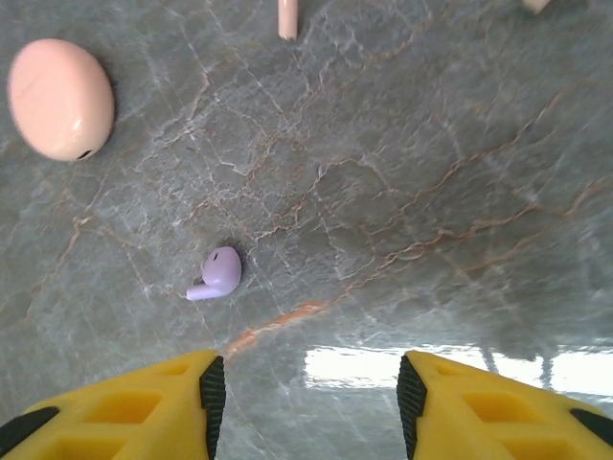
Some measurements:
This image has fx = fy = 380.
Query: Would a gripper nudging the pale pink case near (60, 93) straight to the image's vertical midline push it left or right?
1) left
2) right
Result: 2
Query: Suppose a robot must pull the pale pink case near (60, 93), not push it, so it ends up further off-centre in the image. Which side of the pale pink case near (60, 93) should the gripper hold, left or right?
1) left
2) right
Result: 1
